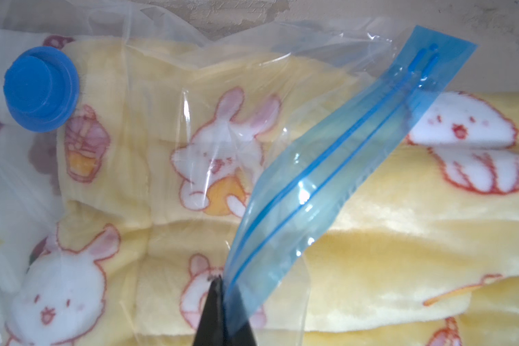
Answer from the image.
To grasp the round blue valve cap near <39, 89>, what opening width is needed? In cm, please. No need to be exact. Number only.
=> 6
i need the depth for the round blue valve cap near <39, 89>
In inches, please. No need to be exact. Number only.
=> 7
